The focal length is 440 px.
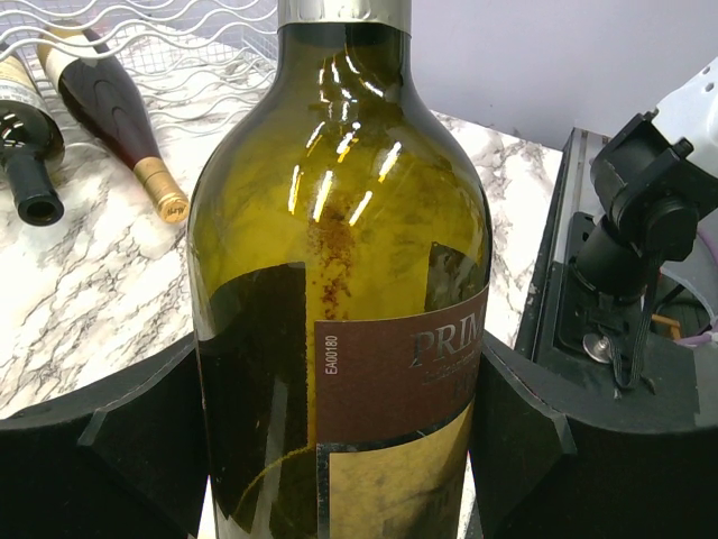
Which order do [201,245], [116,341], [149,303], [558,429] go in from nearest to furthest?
[558,429] < [201,245] < [116,341] < [149,303]

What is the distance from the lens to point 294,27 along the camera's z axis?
0.09 m

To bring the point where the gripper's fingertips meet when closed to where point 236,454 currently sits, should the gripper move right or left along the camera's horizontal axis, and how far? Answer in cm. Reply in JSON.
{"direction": "left", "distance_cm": 2.1}

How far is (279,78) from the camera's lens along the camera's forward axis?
9.4 centimetres

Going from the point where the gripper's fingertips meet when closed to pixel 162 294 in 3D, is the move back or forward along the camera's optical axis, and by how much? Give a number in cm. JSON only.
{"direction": "forward", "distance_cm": 20.4}

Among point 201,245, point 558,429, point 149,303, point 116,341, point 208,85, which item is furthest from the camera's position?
point 208,85

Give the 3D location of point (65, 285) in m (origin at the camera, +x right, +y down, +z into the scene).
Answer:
(-0.238, 0.009, 0.348)

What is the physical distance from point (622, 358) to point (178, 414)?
362mm

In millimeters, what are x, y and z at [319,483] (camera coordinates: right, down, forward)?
(-9, 42, 89)

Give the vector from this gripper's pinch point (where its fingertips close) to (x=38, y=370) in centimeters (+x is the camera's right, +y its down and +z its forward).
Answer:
(-21.5, 4.6, 14.9)

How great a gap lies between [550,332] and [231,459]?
0.33 meters

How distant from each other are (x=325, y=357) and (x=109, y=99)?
1.532ft

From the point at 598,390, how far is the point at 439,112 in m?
0.49

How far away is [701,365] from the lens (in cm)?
36.7

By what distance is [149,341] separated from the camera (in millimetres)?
323

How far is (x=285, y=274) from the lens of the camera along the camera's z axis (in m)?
0.08

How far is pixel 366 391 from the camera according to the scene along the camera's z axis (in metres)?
0.08

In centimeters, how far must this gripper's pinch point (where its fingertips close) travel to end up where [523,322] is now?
27.4

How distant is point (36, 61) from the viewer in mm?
492

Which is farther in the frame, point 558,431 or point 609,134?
point 609,134

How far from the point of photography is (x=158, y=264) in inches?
14.78

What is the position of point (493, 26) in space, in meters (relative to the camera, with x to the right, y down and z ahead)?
(0.174, -0.331, 0.580)

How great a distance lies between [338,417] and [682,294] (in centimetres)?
47.4

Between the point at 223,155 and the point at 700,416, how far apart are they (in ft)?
1.31

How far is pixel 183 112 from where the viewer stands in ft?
1.79

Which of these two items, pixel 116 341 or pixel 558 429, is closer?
pixel 558 429
